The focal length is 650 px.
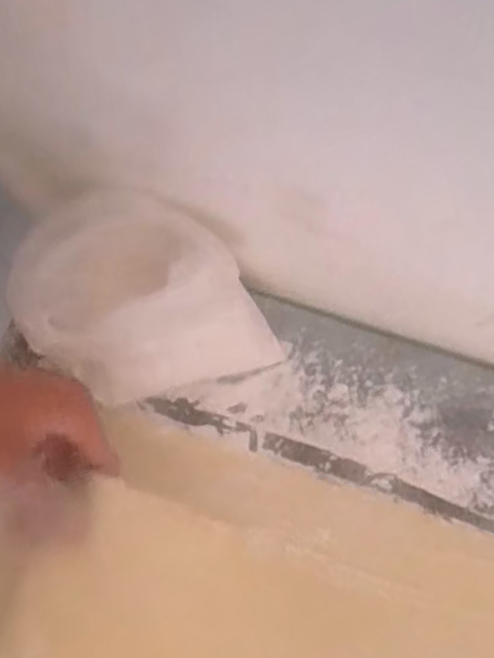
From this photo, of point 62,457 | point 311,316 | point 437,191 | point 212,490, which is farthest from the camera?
point 311,316

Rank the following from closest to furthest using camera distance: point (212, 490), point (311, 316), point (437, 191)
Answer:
point (437, 191) → point (212, 490) → point (311, 316)

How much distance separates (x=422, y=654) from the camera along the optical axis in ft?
1.28

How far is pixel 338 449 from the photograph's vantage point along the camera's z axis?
44.7 centimetres

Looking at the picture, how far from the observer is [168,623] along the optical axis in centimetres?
37.6

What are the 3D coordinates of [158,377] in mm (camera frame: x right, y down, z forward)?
(-57, 31, 422)

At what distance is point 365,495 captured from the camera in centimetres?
43.2

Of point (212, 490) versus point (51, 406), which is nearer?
point (51, 406)

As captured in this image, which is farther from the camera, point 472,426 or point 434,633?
point 472,426

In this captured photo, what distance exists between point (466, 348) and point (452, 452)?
0.07m

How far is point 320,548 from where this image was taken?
1.350 ft

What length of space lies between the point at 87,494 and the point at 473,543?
24.5 centimetres

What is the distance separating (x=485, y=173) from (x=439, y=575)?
0.25 meters

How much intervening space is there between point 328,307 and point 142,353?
14.1 cm

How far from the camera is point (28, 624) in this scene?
1.161 ft

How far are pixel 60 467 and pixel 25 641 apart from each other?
9.0cm

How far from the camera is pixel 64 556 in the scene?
1.202 feet

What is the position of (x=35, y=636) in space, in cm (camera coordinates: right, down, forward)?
(-11.2, 16.2, 35.2)

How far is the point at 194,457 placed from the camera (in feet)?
1.42

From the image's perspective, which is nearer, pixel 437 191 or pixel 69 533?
pixel 437 191

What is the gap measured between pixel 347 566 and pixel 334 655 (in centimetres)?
5.1

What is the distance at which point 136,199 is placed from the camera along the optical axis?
39.5 cm

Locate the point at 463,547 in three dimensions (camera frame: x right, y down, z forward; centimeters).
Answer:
(14.0, 14.1, 41.9)
